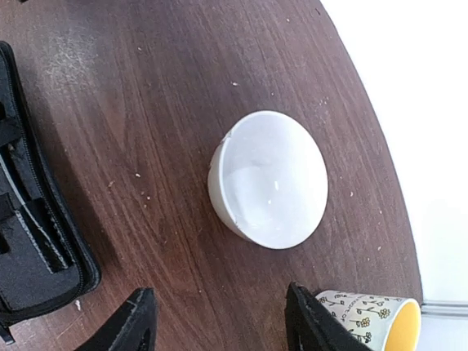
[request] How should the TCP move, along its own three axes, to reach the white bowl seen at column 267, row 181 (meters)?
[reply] right: 0.050, down: 0.052, forward: 0.184
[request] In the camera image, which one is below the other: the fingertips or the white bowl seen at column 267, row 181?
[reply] The fingertips
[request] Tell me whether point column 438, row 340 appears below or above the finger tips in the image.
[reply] Below
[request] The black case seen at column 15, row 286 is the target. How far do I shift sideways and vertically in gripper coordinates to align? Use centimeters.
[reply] left: 15.4, down: 6.6
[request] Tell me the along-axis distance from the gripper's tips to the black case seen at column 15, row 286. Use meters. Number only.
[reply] 0.038
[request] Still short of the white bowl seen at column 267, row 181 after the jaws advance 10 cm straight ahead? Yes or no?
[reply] Yes
